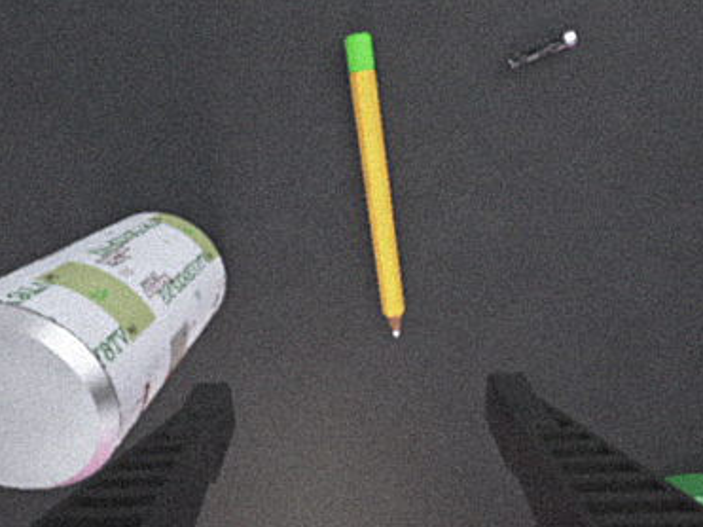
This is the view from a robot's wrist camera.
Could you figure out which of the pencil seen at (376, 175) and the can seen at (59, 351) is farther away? pencil
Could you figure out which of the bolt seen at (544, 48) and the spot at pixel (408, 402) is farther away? spot at pixel (408, 402)
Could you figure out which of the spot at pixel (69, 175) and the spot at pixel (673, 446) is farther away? spot at pixel (673, 446)
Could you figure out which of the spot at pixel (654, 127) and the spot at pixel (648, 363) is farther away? spot at pixel (648, 363)
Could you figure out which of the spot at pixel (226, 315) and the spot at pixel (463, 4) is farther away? spot at pixel (226, 315)
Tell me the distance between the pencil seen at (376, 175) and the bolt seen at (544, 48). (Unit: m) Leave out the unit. 0.089
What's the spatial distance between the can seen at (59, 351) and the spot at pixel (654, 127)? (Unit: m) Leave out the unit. 0.254
